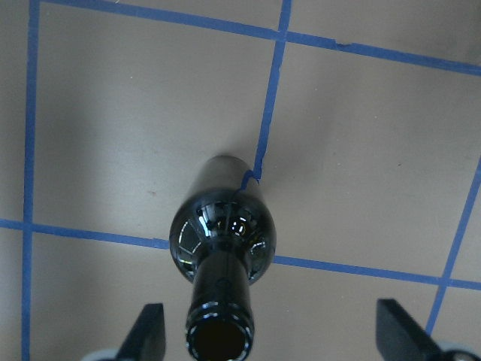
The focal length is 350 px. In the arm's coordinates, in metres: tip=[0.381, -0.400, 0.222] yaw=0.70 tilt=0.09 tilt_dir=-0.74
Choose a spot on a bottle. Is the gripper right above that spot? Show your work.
Bottle: at (222, 232)
Spot straight below the gripper: (260, 257)
Offset right in the picture ≈ -0.024 m
Offset up in the picture ≈ 0.019 m
Picture right, in the arm's axes = (cos(yaw), sin(yaw)) = (cos(0.70), sin(0.70)) = (0.765, 0.644)
Picture up, in the arm's axes = (-sin(yaw), cos(yaw)) = (-0.644, 0.765)
Move = offset right × picture right + offset up × picture up = -0.024 × (0.765, 0.644) + 0.019 × (-0.644, 0.765) = (-0.031, -0.001) m
Goal = tip + move = (0.381, -0.400) + (-0.031, -0.001) = (0.350, -0.401) m
Distance to move = √((-0.031)² + (-0.001)²) = 0.031 m
Lined up (within 0.02 m)? 0.031 ≥ 0.02, so no
